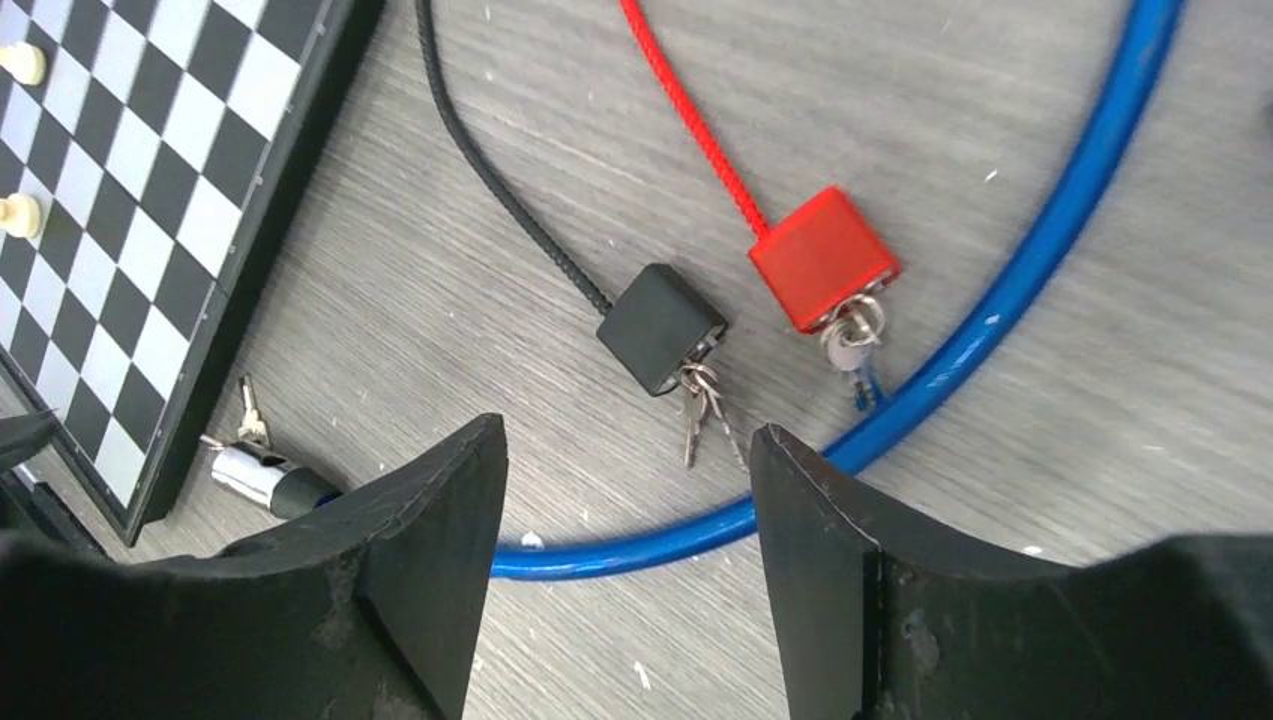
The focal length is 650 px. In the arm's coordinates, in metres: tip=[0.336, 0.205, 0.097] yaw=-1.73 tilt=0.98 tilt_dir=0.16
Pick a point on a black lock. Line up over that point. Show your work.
Black lock: at (661, 330)
Spot straight below the gripper: (725, 417)
Offset right in the image ≈ -0.015 m
Offset up in the image ≈ 0.029 m
Image right, in the arm's axes = (cos(yaw), sin(yaw)) = (cos(-1.73), sin(-1.73)) = (-0.159, -0.987)
Image up, in the arm's axes = (-sin(yaw), cos(yaw)) = (0.987, -0.159)
Move = offset right * image right + offset up * image up = -0.015 * (-0.159, -0.987) + 0.029 * (0.987, -0.159) = (0.031, 0.010) m
Target = tip + move = (0.336, 0.205) + (0.031, 0.010) = (0.367, 0.215) m
Distance to move = sqrt(0.031^2 + 0.010^2) = 0.033 m
Lined up before moving (within 0.02 m)? 0.033 >= 0.02, so no
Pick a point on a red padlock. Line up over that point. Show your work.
Red padlock: at (824, 261)
Spot straight below the gripper: (725, 417)
Offset right in the image ≈ 0.036 m
Offset up in the image ≈ 0.047 m
Image right, in the arm's axes = (cos(yaw), sin(yaw)) = (cos(-1.73), sin(-1.73)) = (-0.159, -0.987)
Image up, in the arm's axes = (-sin(yaw), cos(yaw)) = (0.987, -0.159)
Move = offset right * image right + offset up * image up = 0.036 * (-0.159, -0.987) + 0.047 * (0.987, -0.159) = (0.041, -0.043) m
Target = tip + move = (0.336, 0.205) + (0.041, -0.043) = (0.377, 0.162) m
Distance to move = sqrt(0.041^2 + (-0.043)^2) = 0.059 m
Lined up before moving (within 0.02 m)? 0.059 >= 0.02, so no
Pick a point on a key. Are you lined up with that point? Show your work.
Key: at (254, 431)
Spot straight below the gripper: (725, 417)
Offset right in the image ≈ -0.242 m
Offset up in the image ≈ -0.015 m
Image right, in the arm's axes = (cos(yaw), sin(yaw)) = (cos(-1.73), sin(-1.73)) = (-0.159, -0.987)
Image up, in the arm's axes = (-sin(yaw), cos(yaw)) = (0.987, -0.159)
Move = offset right * image right + offset up * image up = -0.242 * (-0.159, -0.987) + (-0.015) * (0.987, -0.159) = (0.024, 0.241) m
Target = tip + move = (0.336, 0.205) + (0.024, 0.241) = (0.360, 0.446) m
Distance to move = sqrt(0.024^2 + 0.241^2) = 0.242 m
Lined up (within 0.02 m)? 0.242 >= 0.02, so no
